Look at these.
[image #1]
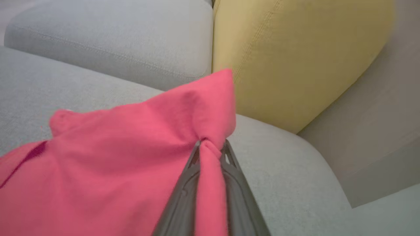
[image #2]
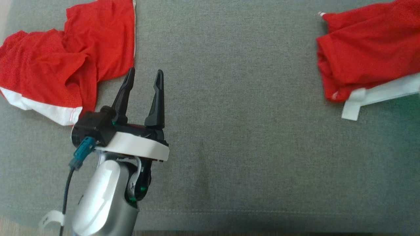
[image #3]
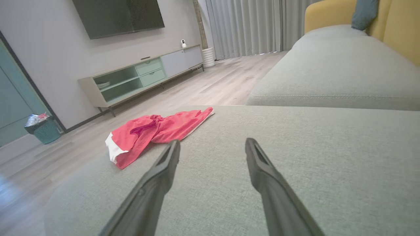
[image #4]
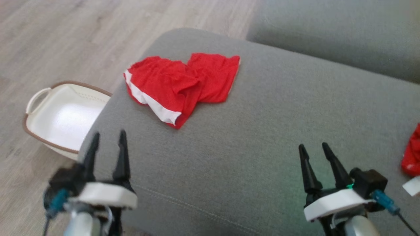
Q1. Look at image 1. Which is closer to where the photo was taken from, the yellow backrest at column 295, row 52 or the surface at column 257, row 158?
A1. surface at column 257, row 158

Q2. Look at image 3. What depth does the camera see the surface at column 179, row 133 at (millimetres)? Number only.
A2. 369

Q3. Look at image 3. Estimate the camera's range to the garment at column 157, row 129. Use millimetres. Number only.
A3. 371

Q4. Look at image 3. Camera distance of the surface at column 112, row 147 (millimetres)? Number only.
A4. 370

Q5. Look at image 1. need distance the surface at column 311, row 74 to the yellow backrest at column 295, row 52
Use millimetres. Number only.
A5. 71

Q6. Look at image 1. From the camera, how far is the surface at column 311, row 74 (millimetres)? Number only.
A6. 365

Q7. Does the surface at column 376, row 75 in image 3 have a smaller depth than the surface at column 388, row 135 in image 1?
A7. no

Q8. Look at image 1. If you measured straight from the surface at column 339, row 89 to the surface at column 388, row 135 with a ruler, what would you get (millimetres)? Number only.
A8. 144

